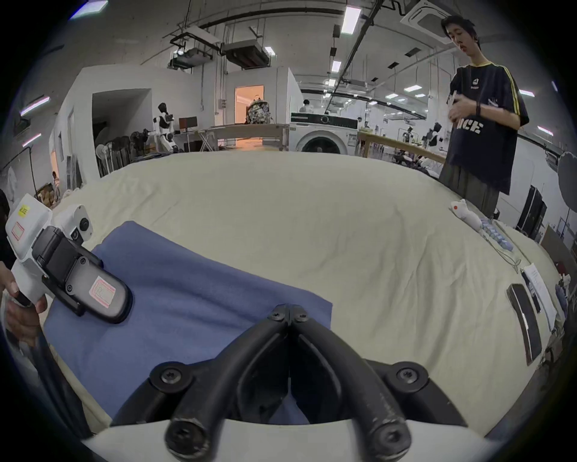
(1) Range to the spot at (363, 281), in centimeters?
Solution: The depth is 17.3 cm.
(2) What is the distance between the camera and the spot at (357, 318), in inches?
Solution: Estimated at 5.5 in.
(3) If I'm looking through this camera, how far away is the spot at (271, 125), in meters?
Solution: I'd say 1.365 m.
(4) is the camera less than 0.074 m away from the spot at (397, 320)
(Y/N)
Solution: N.
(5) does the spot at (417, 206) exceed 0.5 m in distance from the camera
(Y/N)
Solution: N.
